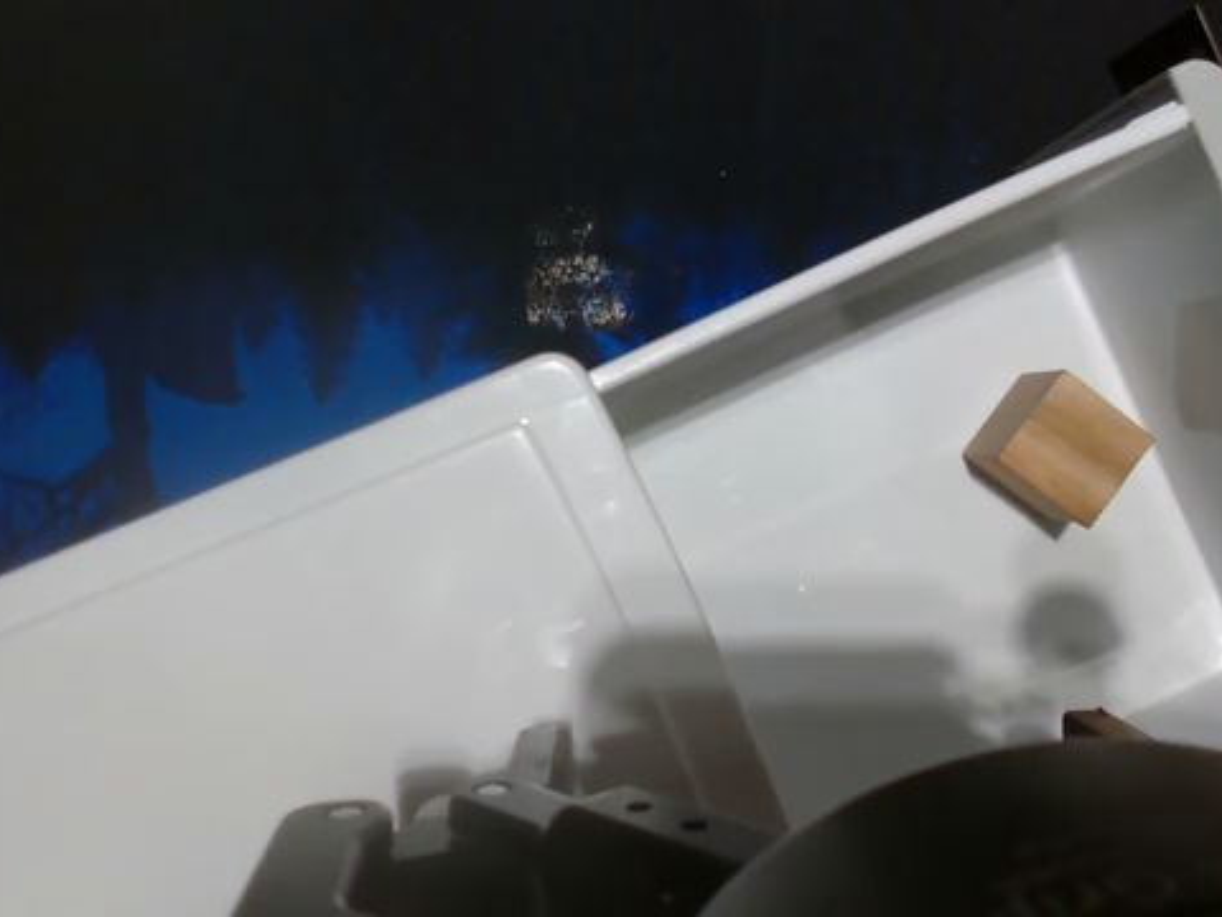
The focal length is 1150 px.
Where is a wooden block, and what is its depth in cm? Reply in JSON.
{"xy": [1060, 447], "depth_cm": 29.6}
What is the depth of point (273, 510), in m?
0.23
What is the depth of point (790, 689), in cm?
32.7
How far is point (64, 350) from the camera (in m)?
0.43
